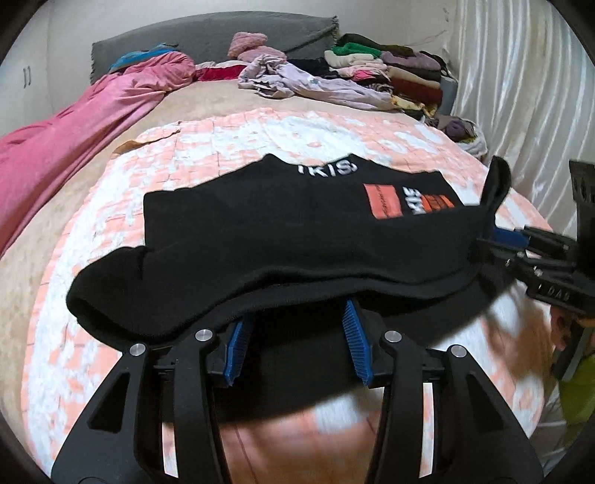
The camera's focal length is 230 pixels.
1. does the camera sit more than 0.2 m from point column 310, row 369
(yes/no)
No.
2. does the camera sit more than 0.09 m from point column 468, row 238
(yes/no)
Yes.
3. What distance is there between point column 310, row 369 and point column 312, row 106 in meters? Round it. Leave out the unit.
0.73
